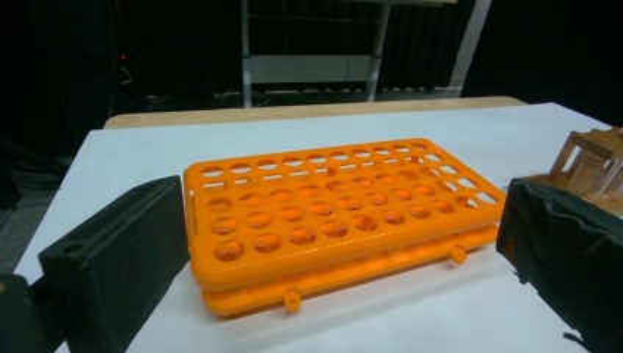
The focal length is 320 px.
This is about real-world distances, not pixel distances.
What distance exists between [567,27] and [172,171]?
1.37 metres

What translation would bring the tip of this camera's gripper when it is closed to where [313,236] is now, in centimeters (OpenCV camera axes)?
(-0.8, 3.1, 9.5)

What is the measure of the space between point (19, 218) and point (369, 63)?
1.80m

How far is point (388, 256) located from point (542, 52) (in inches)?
53.50

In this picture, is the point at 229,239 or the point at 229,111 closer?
the point at 229,239

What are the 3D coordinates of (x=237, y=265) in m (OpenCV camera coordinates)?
(-0.042, 0.050, 0.181)

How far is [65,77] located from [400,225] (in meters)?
1.43

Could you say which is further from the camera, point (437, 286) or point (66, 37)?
point (66, 37)

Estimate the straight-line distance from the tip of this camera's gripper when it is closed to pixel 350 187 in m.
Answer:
0.14

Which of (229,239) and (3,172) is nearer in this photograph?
(229,239)

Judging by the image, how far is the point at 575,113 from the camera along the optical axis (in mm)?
587

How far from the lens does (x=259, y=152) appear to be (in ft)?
1.26

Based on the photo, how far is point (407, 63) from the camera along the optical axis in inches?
96.12

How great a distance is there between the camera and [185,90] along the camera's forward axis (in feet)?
5.71

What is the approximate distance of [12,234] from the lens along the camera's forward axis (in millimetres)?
1078

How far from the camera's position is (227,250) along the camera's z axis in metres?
0.20

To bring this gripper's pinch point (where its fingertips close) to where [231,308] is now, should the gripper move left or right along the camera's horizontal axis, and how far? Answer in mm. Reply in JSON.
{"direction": "left", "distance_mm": 58}

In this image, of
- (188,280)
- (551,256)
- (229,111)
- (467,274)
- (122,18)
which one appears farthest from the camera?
(122,18)

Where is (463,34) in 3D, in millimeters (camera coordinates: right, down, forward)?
(1179, -1106, 2461)

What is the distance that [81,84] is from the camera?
1213mm

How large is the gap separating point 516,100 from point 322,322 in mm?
707

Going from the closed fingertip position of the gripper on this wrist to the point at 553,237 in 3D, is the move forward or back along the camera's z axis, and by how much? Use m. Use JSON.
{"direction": "back", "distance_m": 0.042}

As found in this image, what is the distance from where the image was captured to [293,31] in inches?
75.80

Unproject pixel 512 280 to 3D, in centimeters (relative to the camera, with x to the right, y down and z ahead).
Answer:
(15.7, 8.1, 24.8)

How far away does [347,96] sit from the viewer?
2342mm

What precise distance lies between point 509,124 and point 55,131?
1517mm

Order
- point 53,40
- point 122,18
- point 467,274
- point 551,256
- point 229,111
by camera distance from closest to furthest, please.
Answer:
1. point 551,256
2. point 467,274
3. point 229,111
4. point 53,40
5. point 122,18
